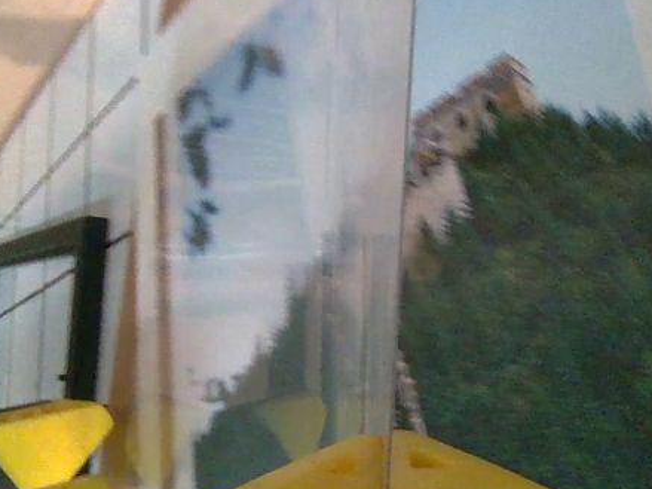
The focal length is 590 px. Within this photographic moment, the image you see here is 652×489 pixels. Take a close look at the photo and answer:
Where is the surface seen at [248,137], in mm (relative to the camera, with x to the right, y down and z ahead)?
(-33, -47, 259)

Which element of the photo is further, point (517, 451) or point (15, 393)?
point (15, 393)

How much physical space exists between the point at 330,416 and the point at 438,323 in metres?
0.056

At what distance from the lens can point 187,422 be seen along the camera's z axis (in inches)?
10.84

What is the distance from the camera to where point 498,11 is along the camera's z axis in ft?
0.524

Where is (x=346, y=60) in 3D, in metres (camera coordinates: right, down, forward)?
(0.008, -0.066, 0.210)

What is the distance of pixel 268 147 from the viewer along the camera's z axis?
0.804 ft

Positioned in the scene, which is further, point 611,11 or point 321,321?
point 321,321

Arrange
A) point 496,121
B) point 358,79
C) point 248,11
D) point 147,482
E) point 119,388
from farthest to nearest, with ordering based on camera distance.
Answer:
point 119,388, point 147,482, point 248,11, point 358,79, point 496,121

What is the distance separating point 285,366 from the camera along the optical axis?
0.717ft

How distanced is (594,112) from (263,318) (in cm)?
14.7

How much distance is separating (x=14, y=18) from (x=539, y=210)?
47.8 cm

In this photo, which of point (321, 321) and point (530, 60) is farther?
point (321, 321)

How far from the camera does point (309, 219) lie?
21.7 cm

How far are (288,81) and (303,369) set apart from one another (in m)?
0.114

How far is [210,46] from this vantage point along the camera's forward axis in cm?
29.9

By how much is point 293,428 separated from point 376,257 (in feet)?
0.241

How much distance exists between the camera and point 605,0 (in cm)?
13.5

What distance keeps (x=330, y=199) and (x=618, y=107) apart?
10.4cm

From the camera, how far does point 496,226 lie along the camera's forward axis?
0.500 feet

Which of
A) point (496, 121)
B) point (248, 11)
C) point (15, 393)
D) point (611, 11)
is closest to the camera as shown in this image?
point (611, 11)

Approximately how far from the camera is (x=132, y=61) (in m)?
0.385

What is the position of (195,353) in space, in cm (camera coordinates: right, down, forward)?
(-6.0, 5.0, 27.6)
